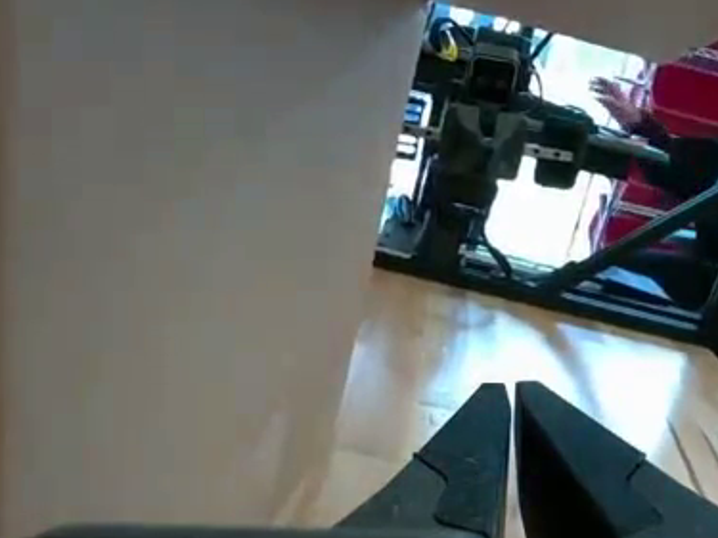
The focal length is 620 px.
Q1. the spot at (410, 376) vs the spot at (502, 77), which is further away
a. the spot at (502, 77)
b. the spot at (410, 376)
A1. a

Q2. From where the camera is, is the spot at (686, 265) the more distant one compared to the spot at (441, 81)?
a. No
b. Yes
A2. b

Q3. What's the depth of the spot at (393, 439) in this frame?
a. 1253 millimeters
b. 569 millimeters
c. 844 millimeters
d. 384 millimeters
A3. d

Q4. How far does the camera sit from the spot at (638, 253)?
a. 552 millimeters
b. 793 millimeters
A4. b

